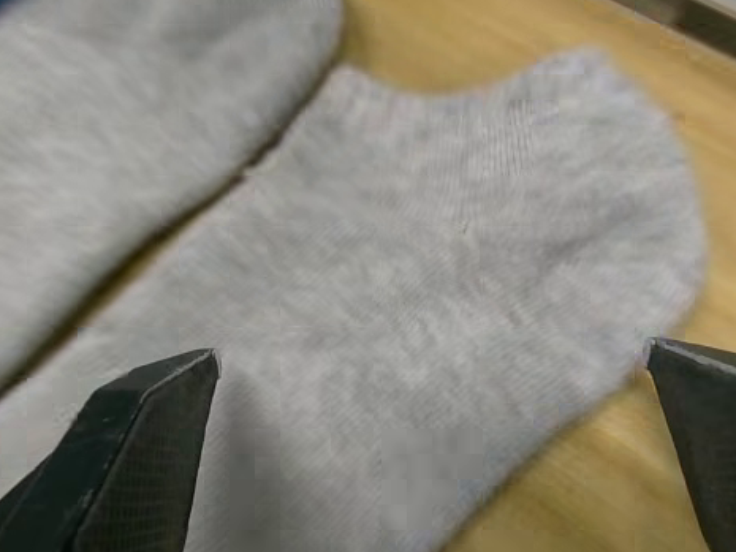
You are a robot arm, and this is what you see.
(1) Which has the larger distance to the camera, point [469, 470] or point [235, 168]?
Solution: point [235, 168]
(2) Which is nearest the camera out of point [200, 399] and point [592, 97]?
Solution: point [200, 399]
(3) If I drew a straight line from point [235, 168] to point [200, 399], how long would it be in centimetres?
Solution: 6.8 centimetres
